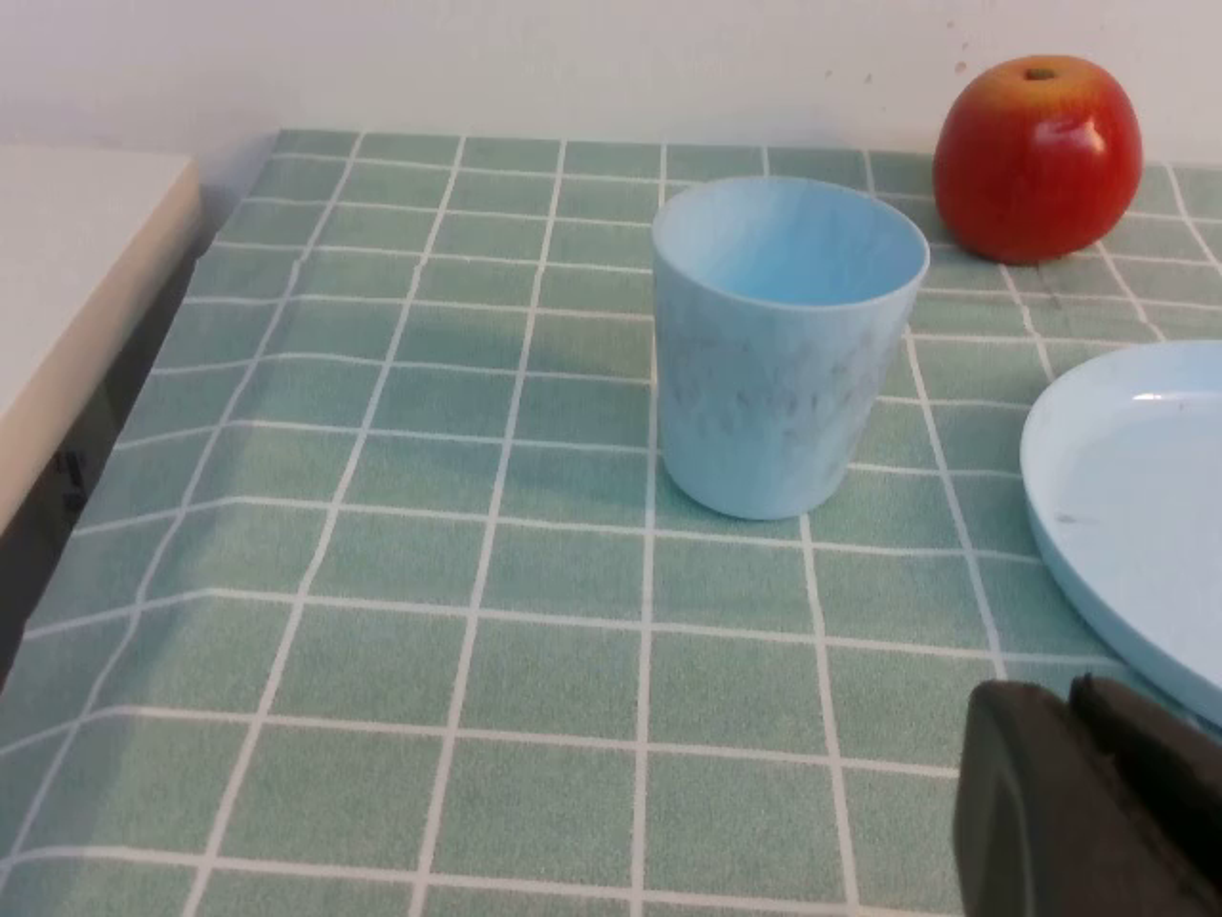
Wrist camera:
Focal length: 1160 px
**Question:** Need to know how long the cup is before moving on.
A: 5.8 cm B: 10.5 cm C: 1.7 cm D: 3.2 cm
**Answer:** B

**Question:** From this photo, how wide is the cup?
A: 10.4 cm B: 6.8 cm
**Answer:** B

